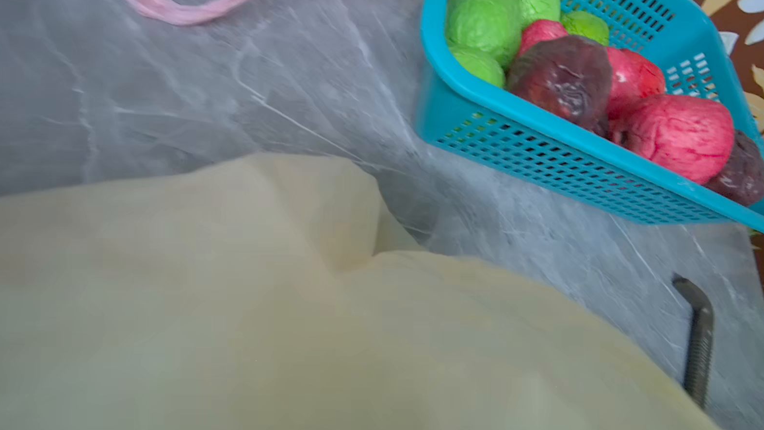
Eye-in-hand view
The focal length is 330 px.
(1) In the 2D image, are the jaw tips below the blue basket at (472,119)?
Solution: Yes.
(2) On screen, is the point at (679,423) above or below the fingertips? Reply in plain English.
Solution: The point at (679,423) appears below the fingertips in the image.
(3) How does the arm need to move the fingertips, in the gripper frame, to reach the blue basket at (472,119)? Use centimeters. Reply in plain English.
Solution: The arm brings its fingertips to the blue basket by translating the gripper 2.8 cm to the right, 2.9 cm up and 14.6 cm forward.
